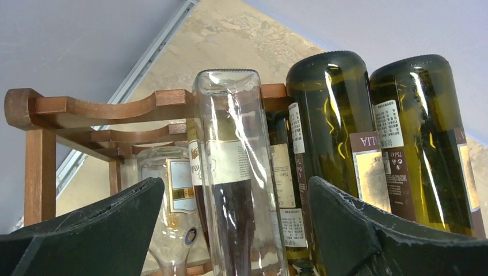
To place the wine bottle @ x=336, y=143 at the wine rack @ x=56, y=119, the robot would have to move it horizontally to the left in the image.
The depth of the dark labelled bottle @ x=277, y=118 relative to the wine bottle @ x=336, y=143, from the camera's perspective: farther.
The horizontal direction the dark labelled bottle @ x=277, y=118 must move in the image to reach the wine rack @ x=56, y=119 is left.
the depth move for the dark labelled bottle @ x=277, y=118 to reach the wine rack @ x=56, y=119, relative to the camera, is closer
